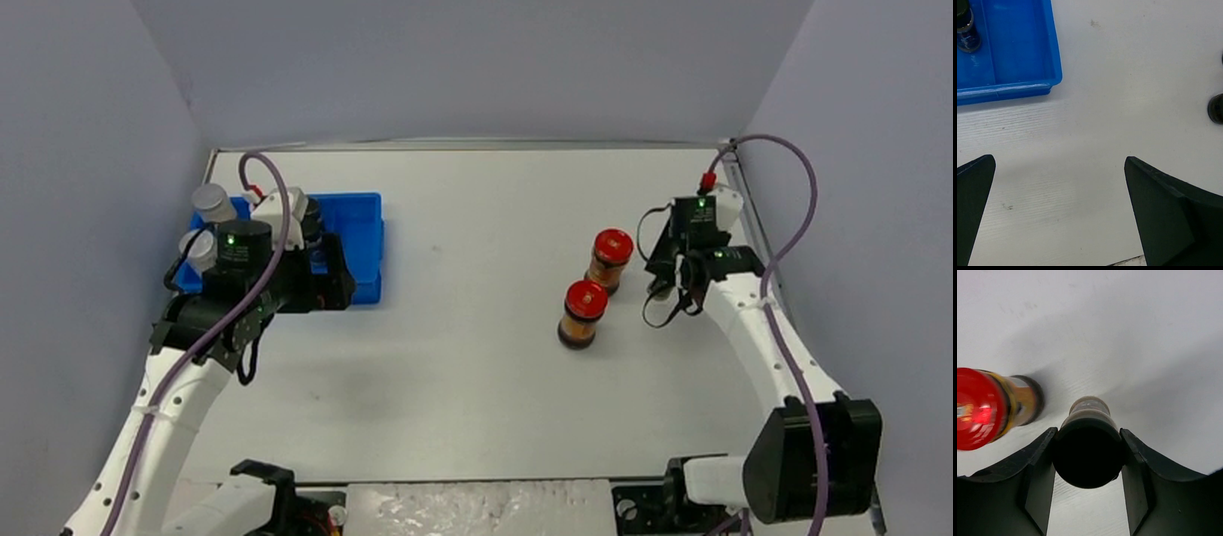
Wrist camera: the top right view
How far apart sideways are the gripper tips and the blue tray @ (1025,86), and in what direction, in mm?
50 mm left, roughly.
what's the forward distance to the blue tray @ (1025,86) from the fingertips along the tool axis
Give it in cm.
14.8 cm in the pointing direction.
